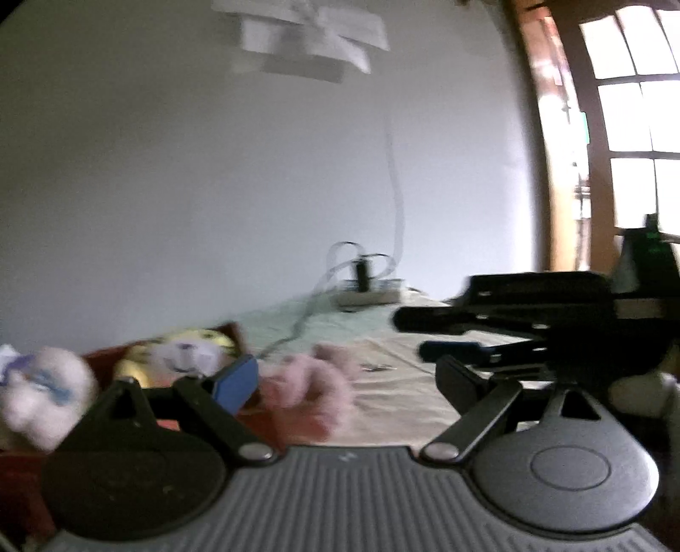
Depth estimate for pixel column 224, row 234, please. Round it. 73 cm
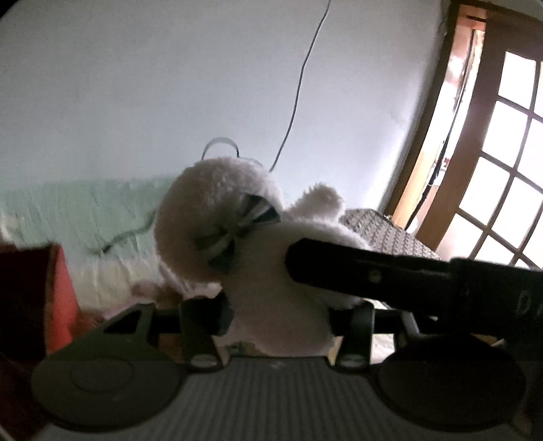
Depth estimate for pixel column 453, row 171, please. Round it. 108 cm
